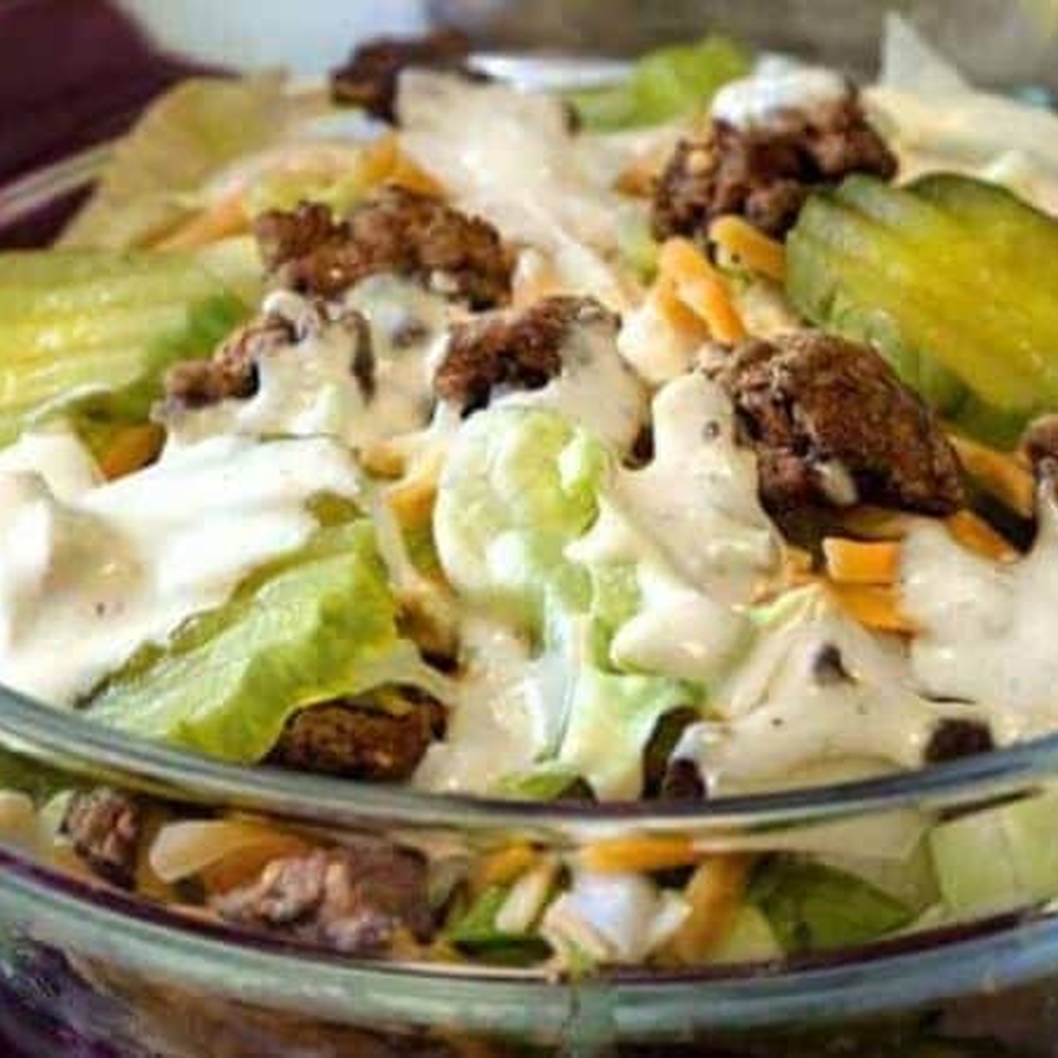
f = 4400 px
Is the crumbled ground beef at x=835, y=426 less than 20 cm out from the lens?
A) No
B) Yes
A) No
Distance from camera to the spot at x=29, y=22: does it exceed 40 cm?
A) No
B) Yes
B) Yes
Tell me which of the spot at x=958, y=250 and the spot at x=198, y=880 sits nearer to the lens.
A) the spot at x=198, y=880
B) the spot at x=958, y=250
A) the spot at x=198, y=880
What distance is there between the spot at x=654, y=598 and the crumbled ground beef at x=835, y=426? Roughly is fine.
3 cm
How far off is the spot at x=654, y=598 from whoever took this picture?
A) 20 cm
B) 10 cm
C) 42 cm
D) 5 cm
C) 42 cm
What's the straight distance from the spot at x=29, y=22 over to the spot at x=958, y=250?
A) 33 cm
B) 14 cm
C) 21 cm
B) 14 cm
